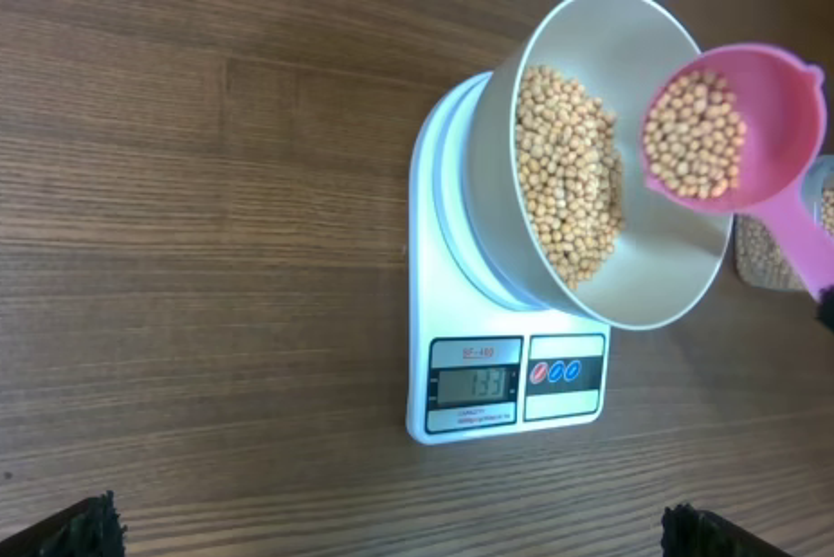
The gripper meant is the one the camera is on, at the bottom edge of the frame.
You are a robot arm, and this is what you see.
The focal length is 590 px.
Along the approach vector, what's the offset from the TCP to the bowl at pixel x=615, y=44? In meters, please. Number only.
0.281
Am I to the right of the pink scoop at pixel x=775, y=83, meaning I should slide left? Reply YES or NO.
NO
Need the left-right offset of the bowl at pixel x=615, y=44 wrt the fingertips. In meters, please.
0.114 to the right
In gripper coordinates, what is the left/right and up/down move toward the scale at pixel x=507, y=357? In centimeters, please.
6.0 to the right and 9.9 down
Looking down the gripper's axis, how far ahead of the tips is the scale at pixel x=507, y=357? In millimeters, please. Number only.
236
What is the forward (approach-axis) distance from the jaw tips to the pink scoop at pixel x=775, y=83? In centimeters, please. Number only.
19.2
